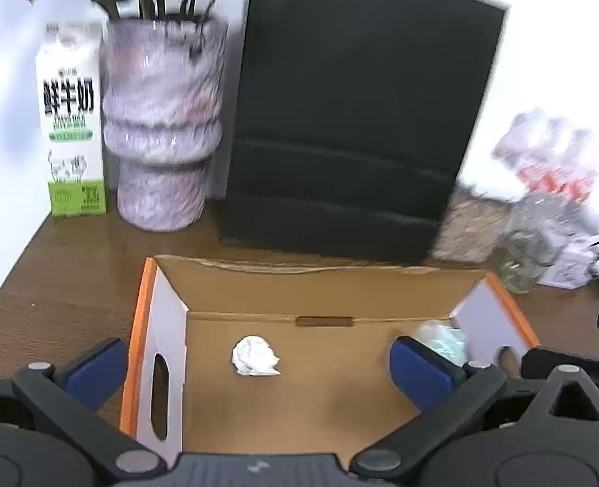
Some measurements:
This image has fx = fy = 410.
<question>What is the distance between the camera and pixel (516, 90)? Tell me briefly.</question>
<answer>Measured from the camera, pixel (516, 90) is 0.500 m away.</answer>
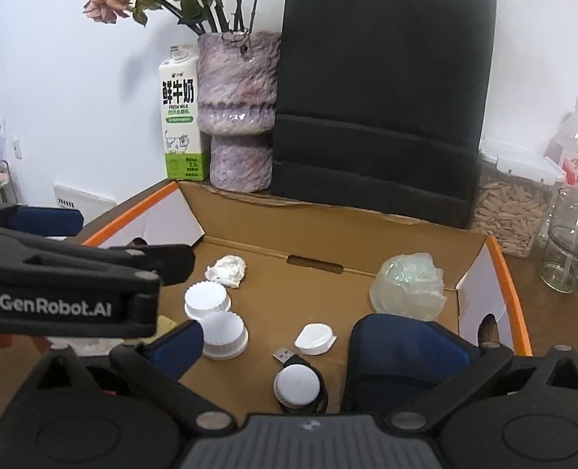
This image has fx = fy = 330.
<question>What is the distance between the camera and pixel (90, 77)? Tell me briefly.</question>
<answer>Measured from the camera, pixel (90, 77) is 0.693 m away.</answer>
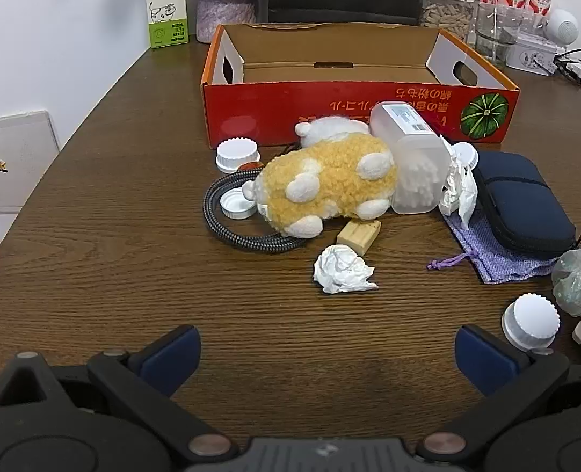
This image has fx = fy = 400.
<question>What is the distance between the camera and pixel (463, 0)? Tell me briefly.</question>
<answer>Measured from the camera, pixel (463, 0) is 0.562 m away.</answer>
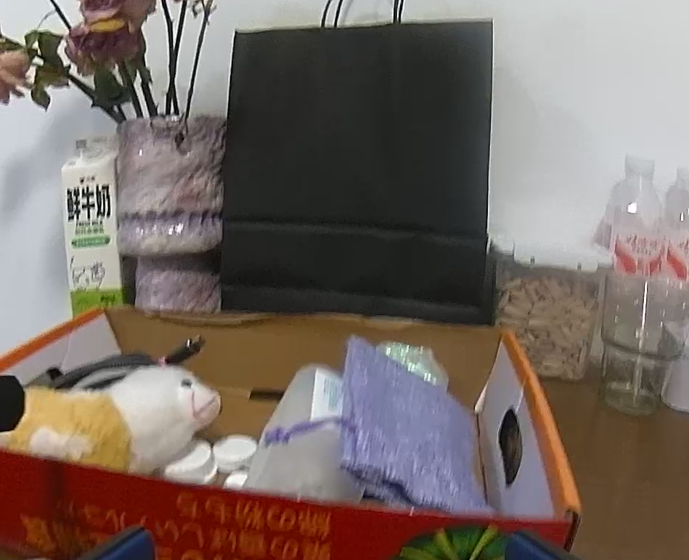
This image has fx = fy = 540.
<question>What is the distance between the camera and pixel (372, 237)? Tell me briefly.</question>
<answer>Measured from the camera, pixel (372, 237) is 0.500 m away.</answer>
